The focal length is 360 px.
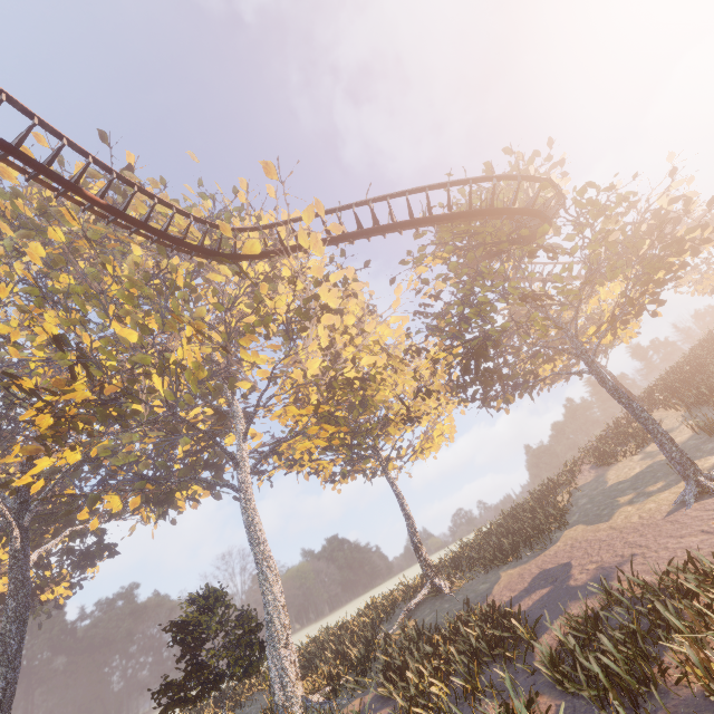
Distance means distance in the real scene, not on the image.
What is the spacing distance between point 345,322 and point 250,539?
51.7ft

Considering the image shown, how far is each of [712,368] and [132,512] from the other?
4557cm

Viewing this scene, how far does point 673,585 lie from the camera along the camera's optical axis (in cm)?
964

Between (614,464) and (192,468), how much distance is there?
3105 cm

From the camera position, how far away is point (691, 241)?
16.9m

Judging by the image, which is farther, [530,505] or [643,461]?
[530,505]

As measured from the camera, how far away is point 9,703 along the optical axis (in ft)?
54.2

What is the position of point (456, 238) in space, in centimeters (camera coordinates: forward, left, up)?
(1967, -550, 655)

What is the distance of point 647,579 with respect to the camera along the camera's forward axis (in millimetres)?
11102

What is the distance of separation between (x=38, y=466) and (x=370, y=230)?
20906 millimetres

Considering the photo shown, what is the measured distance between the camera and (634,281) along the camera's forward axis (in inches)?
675

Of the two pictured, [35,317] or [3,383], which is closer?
[3,383]

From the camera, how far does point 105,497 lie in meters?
22.0

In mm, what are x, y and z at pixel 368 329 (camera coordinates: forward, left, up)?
(21688, -712, 1660)

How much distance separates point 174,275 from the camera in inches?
720

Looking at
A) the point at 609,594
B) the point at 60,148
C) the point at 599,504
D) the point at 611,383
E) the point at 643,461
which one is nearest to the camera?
the point at 609,594

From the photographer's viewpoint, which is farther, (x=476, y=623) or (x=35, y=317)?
(x=35, y=317)

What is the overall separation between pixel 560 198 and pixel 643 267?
16.4 ft

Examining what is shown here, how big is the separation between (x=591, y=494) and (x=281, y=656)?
1969 centimetres

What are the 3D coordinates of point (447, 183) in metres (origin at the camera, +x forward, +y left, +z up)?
(15.91, -4.05, 7.73)

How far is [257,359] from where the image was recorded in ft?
66.6

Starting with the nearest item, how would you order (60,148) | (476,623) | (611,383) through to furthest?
(60,148), (476,623), (611,383)

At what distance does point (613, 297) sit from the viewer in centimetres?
2325
